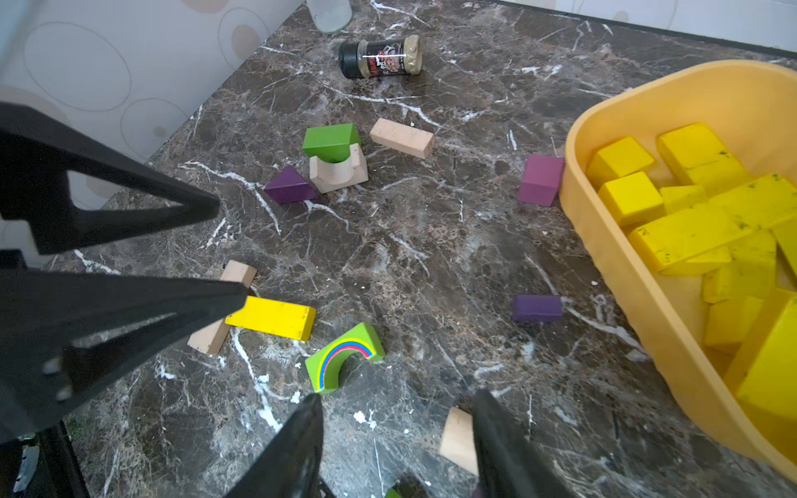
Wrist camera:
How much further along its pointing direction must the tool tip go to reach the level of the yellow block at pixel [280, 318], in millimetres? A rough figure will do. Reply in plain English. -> Counting only the direction the gripper points, the yellow block at pixel [280, 318] is ahead of the jaw tips by 148 mm.
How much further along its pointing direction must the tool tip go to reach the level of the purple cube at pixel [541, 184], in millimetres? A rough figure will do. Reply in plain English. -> Counting only the direction the gripper points, the purple cube at pixel [541, 184] is ahead of the jaw tips by 179 mm.
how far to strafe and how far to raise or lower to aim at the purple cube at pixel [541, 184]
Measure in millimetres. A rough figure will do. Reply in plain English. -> Aligning the claw with the purple cube at pixel [541, 184] in the gripper's frame takes 124 mm right and 24 mm up.
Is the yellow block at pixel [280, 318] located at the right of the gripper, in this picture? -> no
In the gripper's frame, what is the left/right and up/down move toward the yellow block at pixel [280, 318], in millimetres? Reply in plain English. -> The sideways and vertical offset from the gripper's axis to the yellow block at pixel [280, 318] is 113 mm left and 91 mm down.
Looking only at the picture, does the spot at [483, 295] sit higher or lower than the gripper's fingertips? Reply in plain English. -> In the picture, the spot at [483, 295] appears higher than the gripper's fingertips.
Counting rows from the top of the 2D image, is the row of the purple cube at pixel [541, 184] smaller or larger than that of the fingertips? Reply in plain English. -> The row number is smaller for the purple cube at pixel [541, 184].
